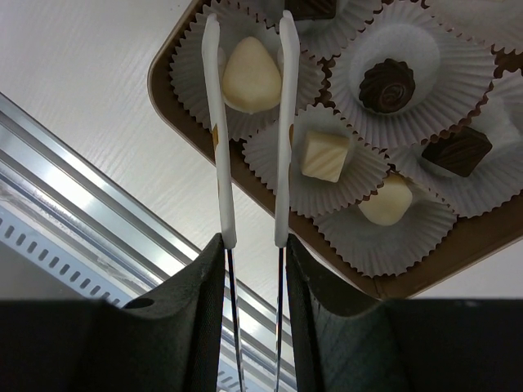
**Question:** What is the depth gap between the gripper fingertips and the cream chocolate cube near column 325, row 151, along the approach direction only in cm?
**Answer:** 6.1 centimeters.

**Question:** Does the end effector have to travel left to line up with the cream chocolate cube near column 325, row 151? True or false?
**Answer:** False.

